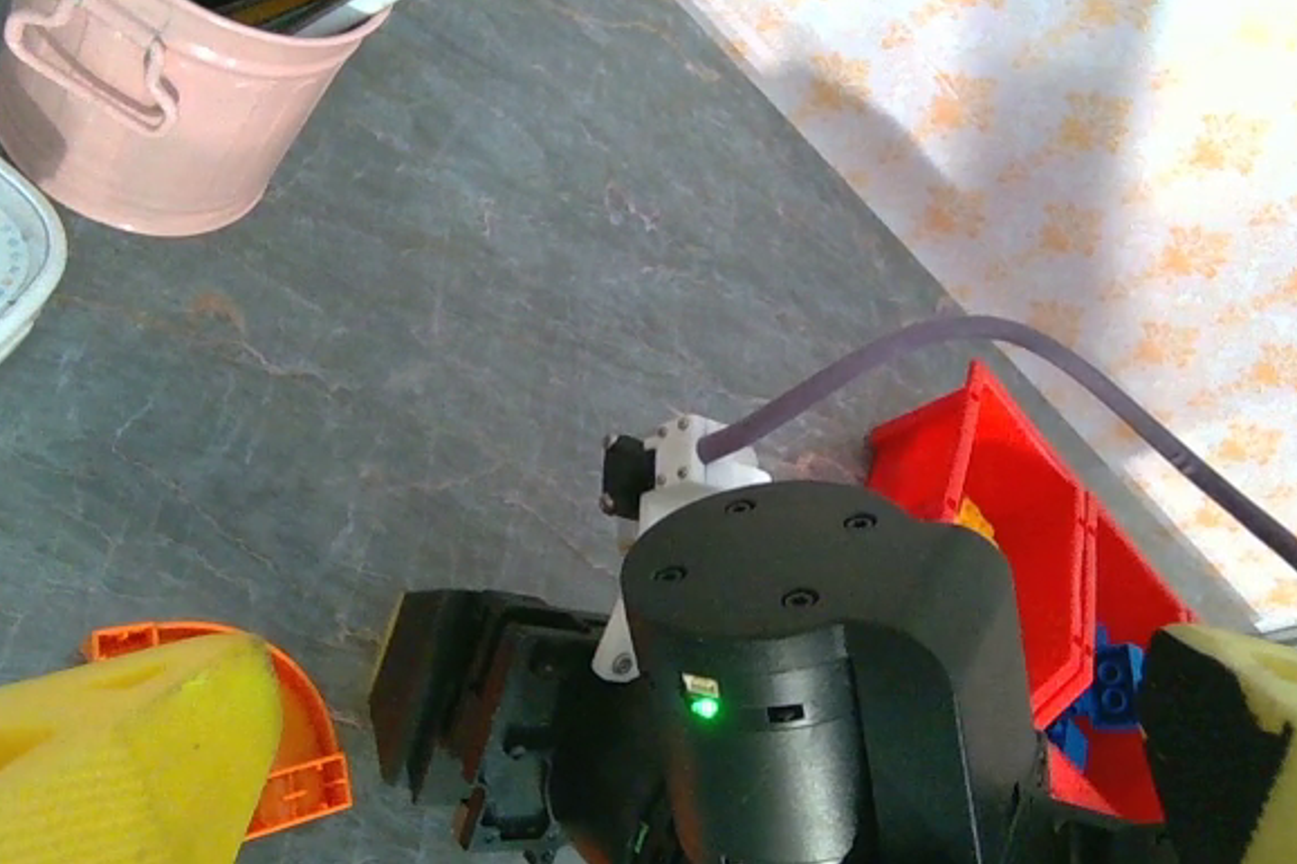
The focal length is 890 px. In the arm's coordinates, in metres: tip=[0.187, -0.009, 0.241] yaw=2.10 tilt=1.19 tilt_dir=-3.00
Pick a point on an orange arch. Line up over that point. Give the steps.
Orange arch: at (299, 764)
Spot straight below the gripper: (129, 835)
Gap right in the image ≈ 0.036 m
Gap up in the image ≈ 0.020 m
Image right, in the arm's axes = (cos(yaw), sin(yaw)) = (cos(2.10), sin(2.10)) = (-0.505, 0.863)
Image up, in the arm's axes = (-sin(yaw), cos(yaw)) = (-0.863, -0.505)
Move = gap right * image right + gap up * image up = 0.036 * (-0.505, 0.863) + 0.020 * (-0.863, -0.505) = (-0.035, 0.021) m
Target = tip + move = (0.187, -0.009) + (-0.035, 0.021) = (0.152, 0.012) m
Distance to move = sqrt((-0.035)^2 + 0.021^2) = 0.041 m
Already lined up (within 0.02 m)? 0.041 >= 0.02, so no
